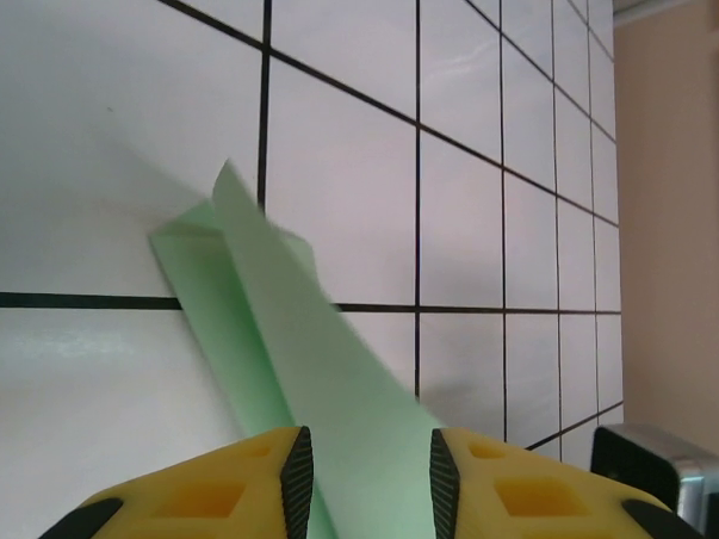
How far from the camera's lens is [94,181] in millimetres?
138

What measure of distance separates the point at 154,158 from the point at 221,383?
78 mm

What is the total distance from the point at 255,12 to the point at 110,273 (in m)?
0.12

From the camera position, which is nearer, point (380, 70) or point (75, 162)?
point (75, 162)

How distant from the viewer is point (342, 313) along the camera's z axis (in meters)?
0.21

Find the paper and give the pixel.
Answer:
[296,335]

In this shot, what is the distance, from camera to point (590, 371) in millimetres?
449

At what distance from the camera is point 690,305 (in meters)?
0.53

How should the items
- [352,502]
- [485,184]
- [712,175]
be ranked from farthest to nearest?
[712,175] > [485,184] > [352,502]

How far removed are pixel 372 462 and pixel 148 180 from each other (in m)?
0.15

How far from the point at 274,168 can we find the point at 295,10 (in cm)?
7.0

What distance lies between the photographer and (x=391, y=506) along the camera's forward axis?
0.721ft

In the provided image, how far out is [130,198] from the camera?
145 millimetres

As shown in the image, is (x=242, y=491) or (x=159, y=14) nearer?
(x=242, y=491)

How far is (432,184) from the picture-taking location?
266mm

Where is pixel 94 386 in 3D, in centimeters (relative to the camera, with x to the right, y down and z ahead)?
(-7.6, 3.4, 13.5)

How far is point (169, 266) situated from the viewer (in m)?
0.15

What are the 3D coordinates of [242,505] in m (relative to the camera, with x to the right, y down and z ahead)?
(-0.016, 0.032, 0.063)
